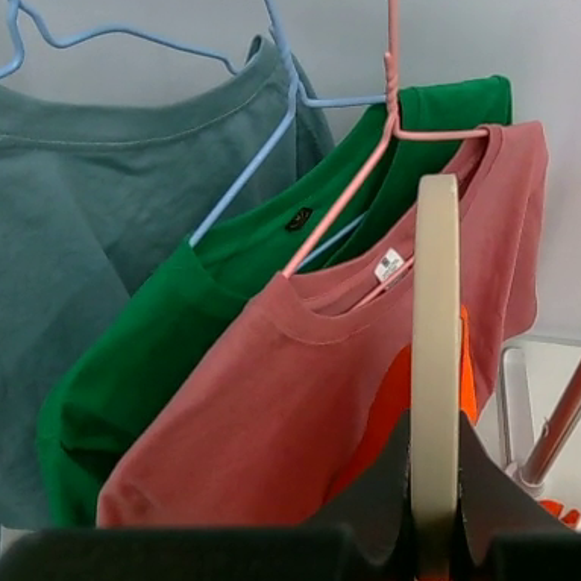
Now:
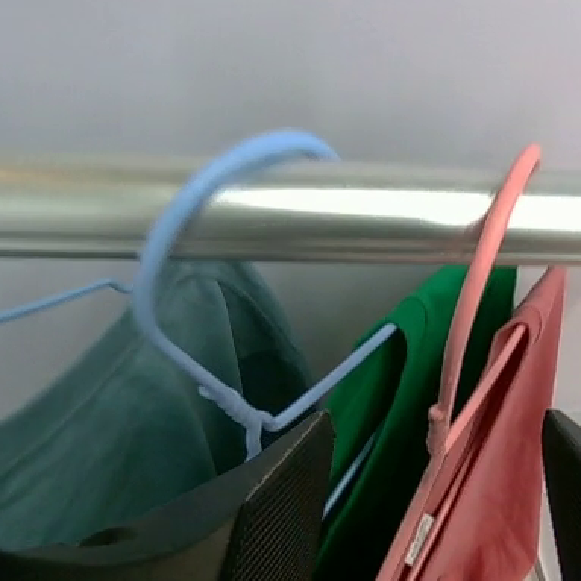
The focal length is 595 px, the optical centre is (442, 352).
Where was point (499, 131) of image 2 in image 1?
[517, 35]
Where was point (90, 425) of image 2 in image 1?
[193, 153]
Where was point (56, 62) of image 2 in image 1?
out of view
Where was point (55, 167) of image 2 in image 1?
out of view
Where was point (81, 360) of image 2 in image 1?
[197, 100]
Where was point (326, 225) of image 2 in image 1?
out of view
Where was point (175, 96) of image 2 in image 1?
out of view
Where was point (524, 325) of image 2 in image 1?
[489, 131]
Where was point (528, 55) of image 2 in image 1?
out of view
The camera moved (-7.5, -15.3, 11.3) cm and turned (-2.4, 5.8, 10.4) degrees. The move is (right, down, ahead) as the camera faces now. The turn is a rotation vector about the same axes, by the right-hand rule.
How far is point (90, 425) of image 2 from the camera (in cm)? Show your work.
In image 1: (193, 153)
Lens distortion: small
Without the rotation = (193, 153) rotated by (2.4, -5.8, -10.4) degrees = (78, 171)
Disparity in y = 171 − 425 = -254 px
Pixels from centre = 171 − 352 = -181 px
Depth = (focal length × move down − pixels from centre × move ahead) / disparity = (595 × (-15.3) − (-181) × 11.3) / (-254) = (-9103.5 − (-2045.3)) / (-254) = -7058.2 / (-254) = 27.8 cm
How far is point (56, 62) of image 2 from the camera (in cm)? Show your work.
In image 1: out of view, so can't triangulate
Depth ≈ 29.4 cm
